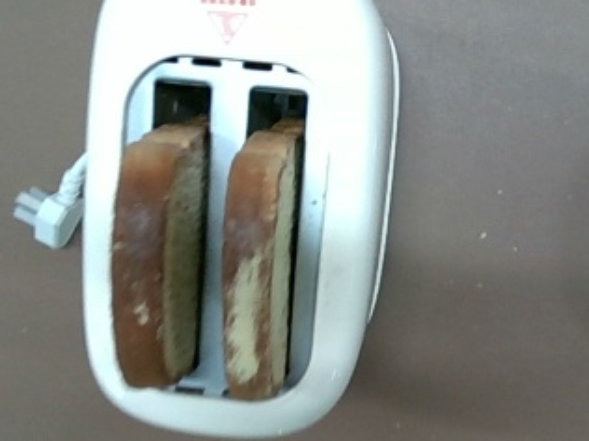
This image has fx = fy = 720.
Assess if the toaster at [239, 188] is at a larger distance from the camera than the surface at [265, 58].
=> no
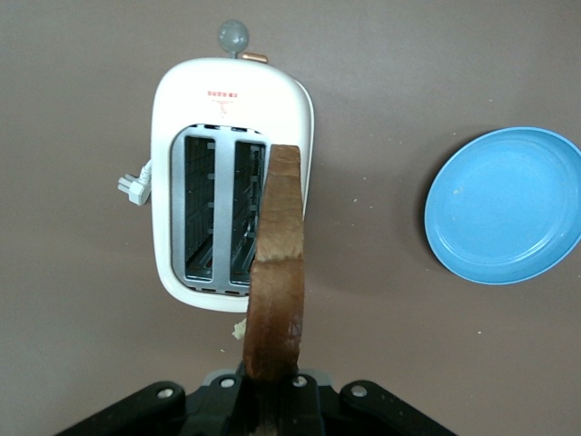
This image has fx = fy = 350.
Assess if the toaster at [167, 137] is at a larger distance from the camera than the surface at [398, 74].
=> no
